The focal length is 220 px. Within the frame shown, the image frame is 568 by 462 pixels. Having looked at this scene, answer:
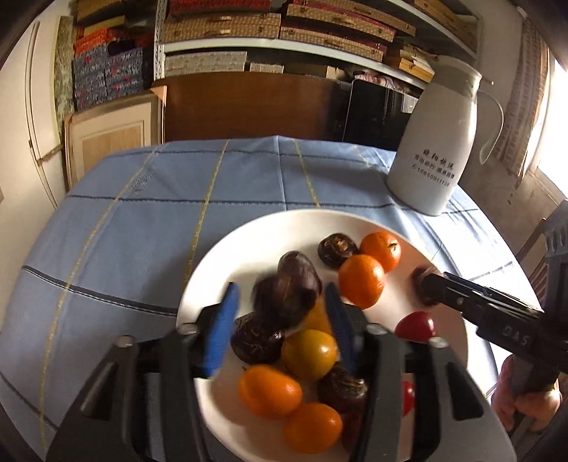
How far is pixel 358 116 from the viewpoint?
0.907 meters

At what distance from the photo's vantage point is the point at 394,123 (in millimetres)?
935

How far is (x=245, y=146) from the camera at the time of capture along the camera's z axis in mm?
427

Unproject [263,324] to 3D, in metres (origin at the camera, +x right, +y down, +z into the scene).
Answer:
(-0.013, 0.064, 0.144)

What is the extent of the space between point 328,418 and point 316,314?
0.078m

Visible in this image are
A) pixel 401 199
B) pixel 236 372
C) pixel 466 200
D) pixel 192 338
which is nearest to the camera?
pixel 192 338

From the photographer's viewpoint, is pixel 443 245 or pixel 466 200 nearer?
pixel 443 245

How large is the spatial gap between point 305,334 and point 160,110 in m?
1.044

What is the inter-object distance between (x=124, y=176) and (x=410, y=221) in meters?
0.511

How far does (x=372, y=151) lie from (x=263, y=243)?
456mm

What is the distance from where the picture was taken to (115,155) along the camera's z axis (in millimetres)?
376

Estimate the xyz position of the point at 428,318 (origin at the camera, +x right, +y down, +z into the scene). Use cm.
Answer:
(12.3, 7.0, 14.1)

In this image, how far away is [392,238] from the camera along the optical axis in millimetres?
205

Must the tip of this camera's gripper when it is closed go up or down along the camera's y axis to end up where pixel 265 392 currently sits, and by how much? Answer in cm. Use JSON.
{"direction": "down", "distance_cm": 5.6}

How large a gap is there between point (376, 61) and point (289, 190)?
1.046 m

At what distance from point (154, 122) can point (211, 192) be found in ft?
2.637

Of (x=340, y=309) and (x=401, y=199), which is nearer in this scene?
(x=340, y=309)

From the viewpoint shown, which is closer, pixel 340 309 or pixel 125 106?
pixel 340 309

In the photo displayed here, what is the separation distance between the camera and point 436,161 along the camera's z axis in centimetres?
28.0

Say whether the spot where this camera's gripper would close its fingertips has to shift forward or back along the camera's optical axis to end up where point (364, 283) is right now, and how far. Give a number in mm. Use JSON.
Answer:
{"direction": "forward", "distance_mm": 32}

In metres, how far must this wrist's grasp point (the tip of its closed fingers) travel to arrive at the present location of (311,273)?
0.049

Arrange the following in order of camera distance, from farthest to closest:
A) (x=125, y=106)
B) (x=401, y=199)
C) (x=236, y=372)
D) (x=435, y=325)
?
(x=125, y=106) → (x=401, y=199) → (x=435, y=325) → (x=236, y=372)

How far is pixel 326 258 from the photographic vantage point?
0.701 feet

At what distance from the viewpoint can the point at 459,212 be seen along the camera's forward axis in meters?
0.367

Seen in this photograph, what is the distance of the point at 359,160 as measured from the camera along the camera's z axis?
0.457m

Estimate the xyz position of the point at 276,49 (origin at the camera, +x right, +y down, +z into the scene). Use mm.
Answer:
(-21, -889, 778)

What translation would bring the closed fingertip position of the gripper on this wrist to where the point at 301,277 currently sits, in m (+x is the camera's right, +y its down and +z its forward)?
(0.016, -0.001, 0.035)
